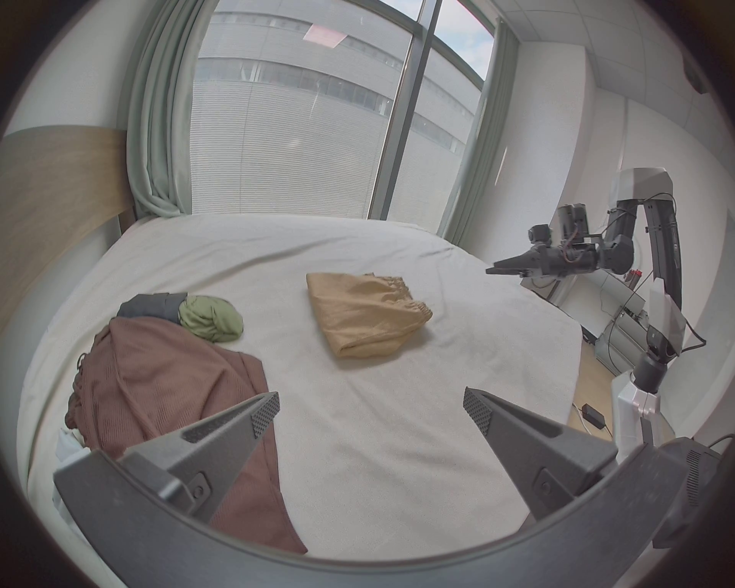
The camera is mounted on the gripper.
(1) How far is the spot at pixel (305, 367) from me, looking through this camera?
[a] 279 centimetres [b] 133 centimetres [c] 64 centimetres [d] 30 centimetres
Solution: d
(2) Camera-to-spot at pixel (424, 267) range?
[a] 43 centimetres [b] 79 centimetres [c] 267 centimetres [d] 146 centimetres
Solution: b
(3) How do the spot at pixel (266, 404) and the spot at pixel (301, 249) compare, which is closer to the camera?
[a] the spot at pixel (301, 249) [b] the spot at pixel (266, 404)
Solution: b
